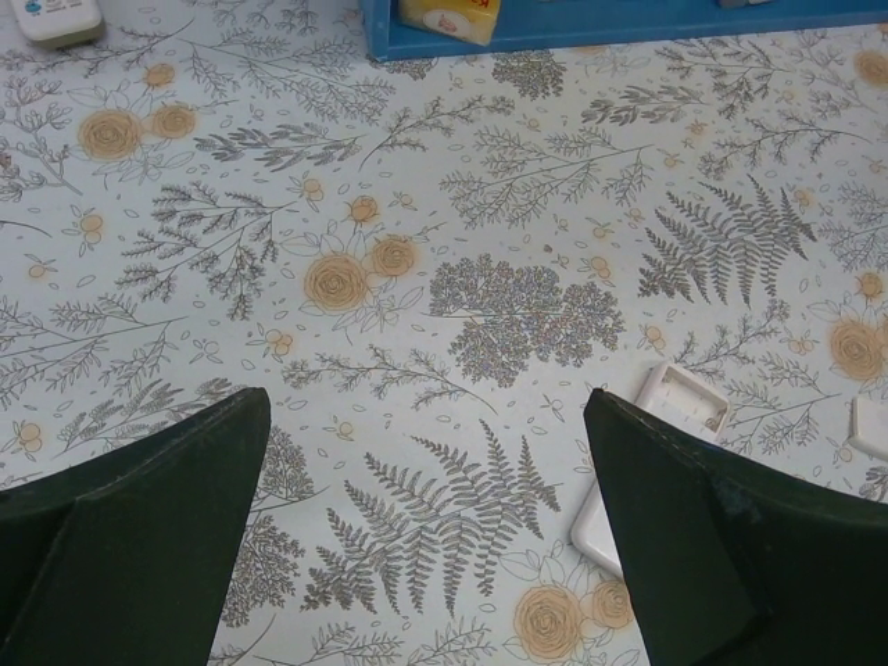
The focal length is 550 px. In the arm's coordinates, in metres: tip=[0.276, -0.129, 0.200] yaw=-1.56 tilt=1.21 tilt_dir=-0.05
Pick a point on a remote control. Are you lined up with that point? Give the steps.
Remote control: pixel (53, 24)
Spot straight below the gripper: (384, 467)
Error right in the image ≈ -0.228 m
Error up in the image ≈ 0.275 m
Image right, in the arm's axes = (cos(yaw), sin(yaw)) = (cos(-1.56), sin(-1.56)) = (0.011, -1.000)
Image up, in the arm's axes = (-sin(yaw), cos(yaw)) = (1.000, 0.011)
Move = error right · image right + error up · image up = -0.228 · (0.011, -1.000) + 0.275 · (1.000, 0.011) = (0.272, 0.231) m
Goal = tip + move = (0.276, -0.129) + (0.272, 0.231) = (0.548, 0.102) m
Distance to move = √(0.272² + 0.231²) = 0.357 m
Lined up (within 0.02 m)? 0.357 ≥ 0.02, so no
